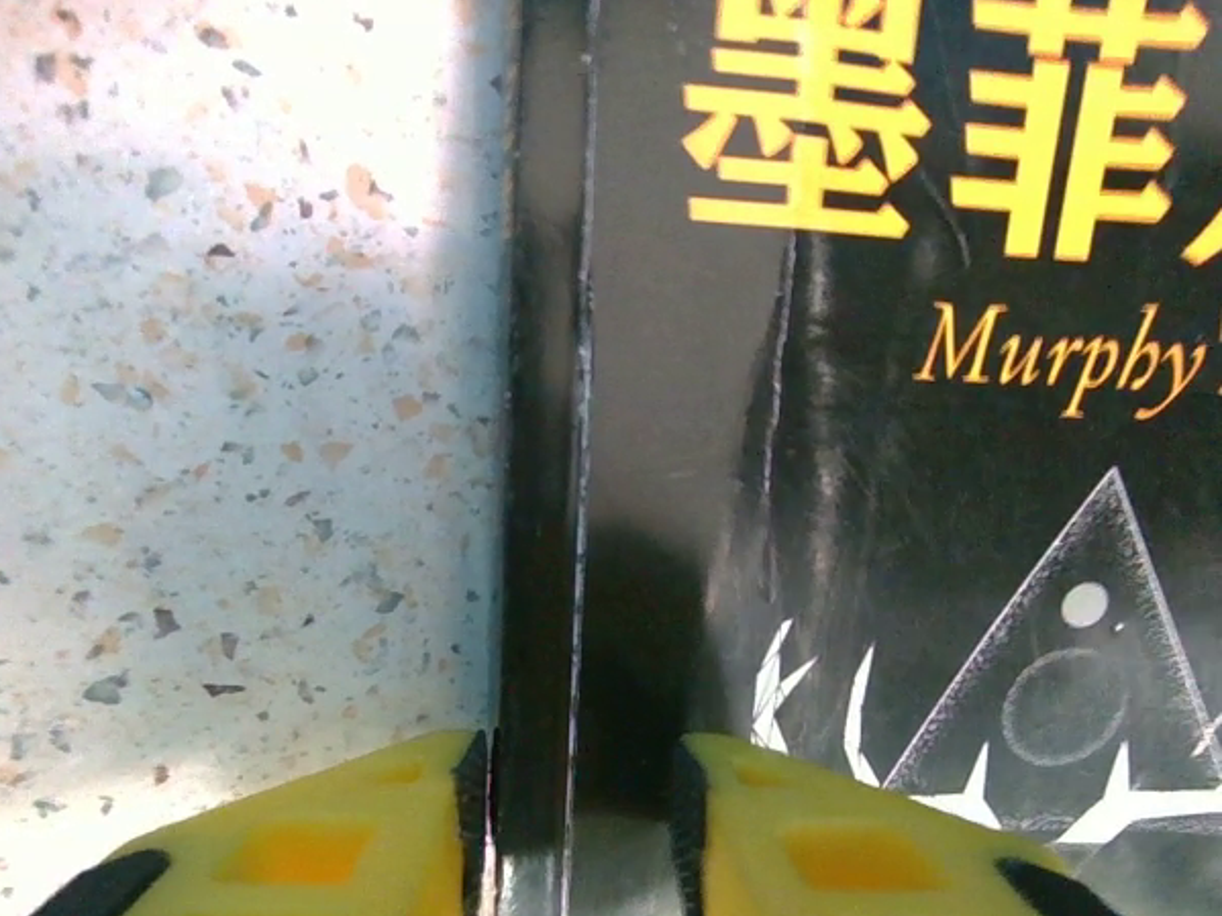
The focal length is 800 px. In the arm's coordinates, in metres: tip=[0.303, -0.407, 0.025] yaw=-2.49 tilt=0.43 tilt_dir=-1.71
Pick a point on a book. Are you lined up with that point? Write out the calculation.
Book: at (896, 502)
Where the gripper would land: (579, 772)
Error right in the image ≈ 0.036 m
Error up in the image ≈ 0.032 m
Image right, in the arm's axes = (cos(yaw), sin(yaw)) = (cos(-2.49), sin(-2.49)) = (-0.795, -0.606)
Image up, in the arm's axes = (-sin(yaw), cos(yaw)) = (0.606, -0.795)
Move = error right × image right + error up × image up = 0.036 × (-0.795, -0.606) + 0.032 × (0.606, -0.795) = (-0.009, -0.047) m
Target = tip + move = (0.303, -0.407) + (-0.009, -0.047) = (0.294, -0.454) m
Distance to move = √((-0.009)² + (-0.047)²) = 0.048 m
Lined up (within 0.02 m)? 0.048 ≥ 0.02, so no
